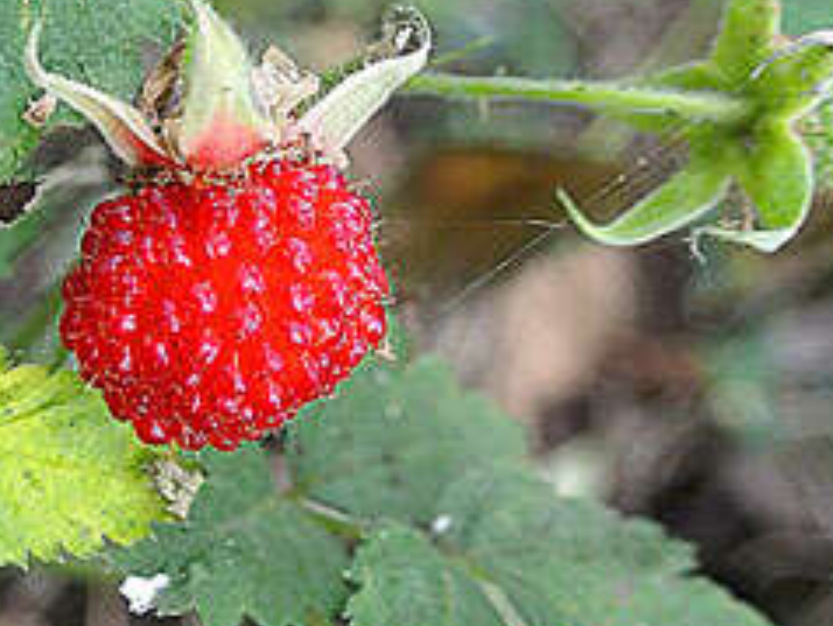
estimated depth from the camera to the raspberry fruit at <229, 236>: 14.0cm
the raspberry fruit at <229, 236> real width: 1.6cm
